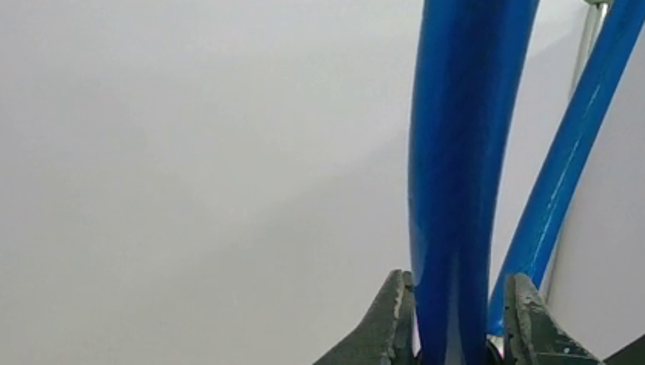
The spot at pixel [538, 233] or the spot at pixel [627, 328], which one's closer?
the spot at pixel [538, 233]
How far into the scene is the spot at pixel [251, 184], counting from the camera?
83.0 centimetres
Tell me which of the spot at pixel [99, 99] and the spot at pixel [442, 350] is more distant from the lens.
the spot at pixel [99, 99]
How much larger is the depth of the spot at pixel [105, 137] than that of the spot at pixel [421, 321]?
63.3 centimetres
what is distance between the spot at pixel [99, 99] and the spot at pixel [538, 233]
63.1 centimetres
